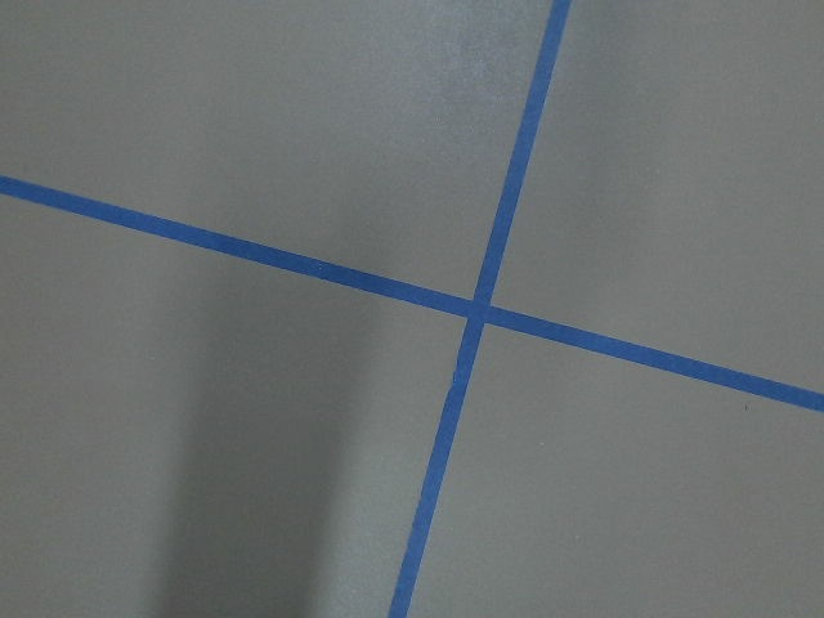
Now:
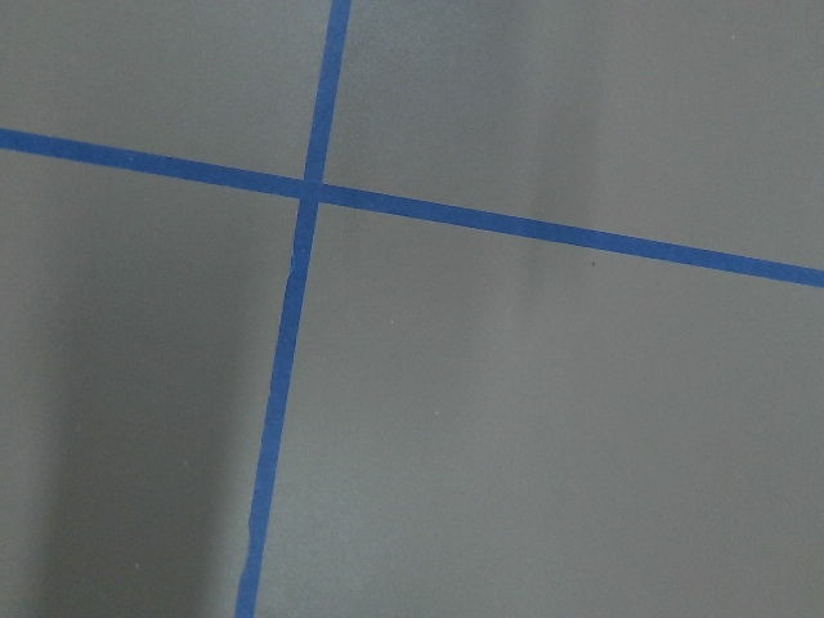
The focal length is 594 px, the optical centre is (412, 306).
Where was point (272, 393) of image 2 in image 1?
[423, 496]
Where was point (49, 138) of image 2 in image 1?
[254, 245]
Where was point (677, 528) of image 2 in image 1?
out of view
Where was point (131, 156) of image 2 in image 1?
[323, 267]
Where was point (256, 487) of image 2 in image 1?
[399, 582]
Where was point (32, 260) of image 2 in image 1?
[227, 352]
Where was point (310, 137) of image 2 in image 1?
[483, 262]
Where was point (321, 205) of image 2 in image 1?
[486, 325]
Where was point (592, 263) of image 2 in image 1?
[740, 404]
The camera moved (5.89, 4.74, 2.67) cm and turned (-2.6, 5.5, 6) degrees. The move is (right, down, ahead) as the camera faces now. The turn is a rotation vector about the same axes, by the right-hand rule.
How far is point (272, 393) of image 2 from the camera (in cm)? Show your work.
Match in image 1: (423, 496)
Lens distortion: small
With the camera's turn undone = (423, 496) rotated by (2.6, -5.5, -6) degrees = (384, 468)
Shift in x = 384 − 272 = 112 px
Pixels from centre = 384 − 412 = -28 px
Depth = (focal length × move right − pixels from centre × move ahead) ÷ shift = (594 × 5.89 − (-28) × 2.67) ÷ 112 = (3498.66 − (-74.76)) ÷ 112 = 3573.42 ÷ 112 = 31.9 cm
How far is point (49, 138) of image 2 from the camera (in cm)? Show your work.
Match in image 1: (254, 245)
Lens distortion: small
With the camera's turn undone = (254, 245) rotated by (2.6, -5.5, -6) degrees = (183, 236)
Shift in x = 183 − 49 = 134 px
Pixels from centre = 183 − 412 = -229 px
Depth = (focal length × move right − pixels from centre × move ahead) ÷ shift = (594 × 5.89 − (-229) × 2.67) ÷ 134 = (3498.66 − (-611.43)) ÷ 134 = 4110.09 ÷ 134 = 30.7 cm
